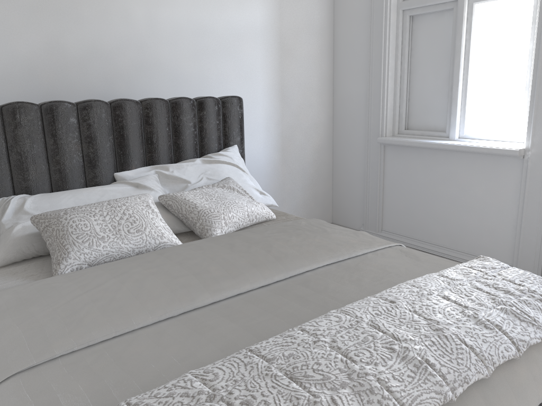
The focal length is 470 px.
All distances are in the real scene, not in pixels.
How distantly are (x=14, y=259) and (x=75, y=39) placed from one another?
148cm

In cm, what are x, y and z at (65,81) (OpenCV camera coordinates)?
(-121, -70, 276)

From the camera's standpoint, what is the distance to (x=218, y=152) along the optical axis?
2765 mm

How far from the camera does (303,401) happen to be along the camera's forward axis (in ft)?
2.99

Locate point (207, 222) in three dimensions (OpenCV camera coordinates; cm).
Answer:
(-28, 9, 211)

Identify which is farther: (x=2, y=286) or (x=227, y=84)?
(x=227, y=84)

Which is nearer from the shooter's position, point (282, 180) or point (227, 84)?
point (227, 84)

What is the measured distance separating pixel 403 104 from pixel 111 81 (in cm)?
212

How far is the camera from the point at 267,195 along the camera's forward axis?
9.07 feet

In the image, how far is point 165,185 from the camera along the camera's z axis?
8.40 feet

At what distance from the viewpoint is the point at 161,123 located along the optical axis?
2620 mm

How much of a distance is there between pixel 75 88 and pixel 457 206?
8.53 ft

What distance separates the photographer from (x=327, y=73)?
397 cm

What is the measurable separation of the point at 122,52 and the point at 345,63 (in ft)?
5.99

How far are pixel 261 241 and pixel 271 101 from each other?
6.75ft

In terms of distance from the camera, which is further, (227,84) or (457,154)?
(227,84)

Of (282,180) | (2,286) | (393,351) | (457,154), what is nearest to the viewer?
(393,351)

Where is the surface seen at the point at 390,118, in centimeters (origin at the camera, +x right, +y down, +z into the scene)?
(93, -65, 364)

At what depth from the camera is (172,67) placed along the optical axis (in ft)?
10.3

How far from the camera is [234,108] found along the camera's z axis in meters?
2.88

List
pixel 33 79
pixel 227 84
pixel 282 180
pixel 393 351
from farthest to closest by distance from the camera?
pixel 282 180, pixel 227 84, pixel 33 79, pixel 393 351

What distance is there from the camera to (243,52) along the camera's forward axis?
11.3 ft

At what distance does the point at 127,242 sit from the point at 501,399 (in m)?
1.38
